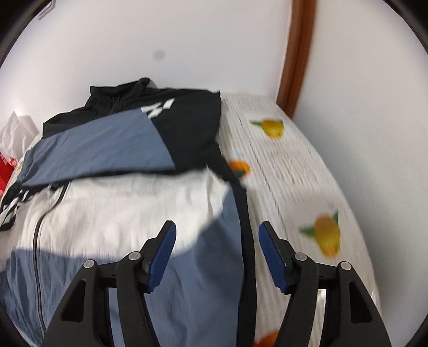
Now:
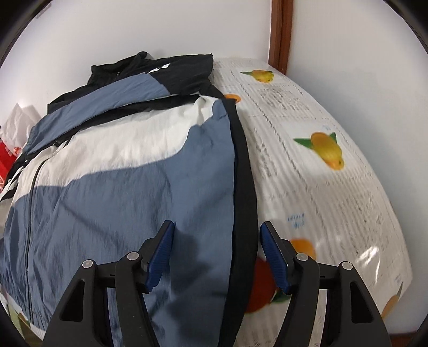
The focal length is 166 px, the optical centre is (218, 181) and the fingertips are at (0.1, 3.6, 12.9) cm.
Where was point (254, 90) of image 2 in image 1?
[263, 152]
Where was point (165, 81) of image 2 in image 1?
[169, 139]
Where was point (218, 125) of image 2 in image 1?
[229, 230]
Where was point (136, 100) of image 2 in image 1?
[138, 168]
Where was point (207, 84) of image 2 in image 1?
[216, 154]
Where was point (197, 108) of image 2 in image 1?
[206, 195]
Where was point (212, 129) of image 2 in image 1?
[222, 234]
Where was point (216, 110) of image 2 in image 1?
[227, 206]
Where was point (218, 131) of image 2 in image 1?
[229, 239]
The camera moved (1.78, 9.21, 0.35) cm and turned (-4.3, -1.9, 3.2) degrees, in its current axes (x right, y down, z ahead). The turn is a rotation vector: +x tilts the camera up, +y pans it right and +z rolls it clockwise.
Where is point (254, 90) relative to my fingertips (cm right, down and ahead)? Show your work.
Same point in image 1: (263, 152)
Lens distortion: too large to triangulate
Depth by eye ≈ 26.2 cm
Right of the camera ≈ 6.6 cm
Down from the camera ≈ -16.5 cm
Offset = (right, down, depth) - fingertips = (6.6, -16.5, 26.2) - (0.1, 3.6, 12.9) = (6.5, -20.1, 13.3) cm
Would closing now pinch that exact spot? no
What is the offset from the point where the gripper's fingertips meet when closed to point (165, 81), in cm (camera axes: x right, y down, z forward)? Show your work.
Same point in image 1: (169, 139)
Lens distortion: too large to triangulate
Depth by eye ≈ 23.6 cm
Right of the camera ≈ -9.0 cm
Down from the camera ≈ -17.2 cm
Offset = (right, down, depth) - fingertips = (-9.0, -17.2, 23.6) - (0.1, 3.6, 12.9) = (-9.1, -20.8, 10.7) cm
Would closing now pinch that exact spot? no
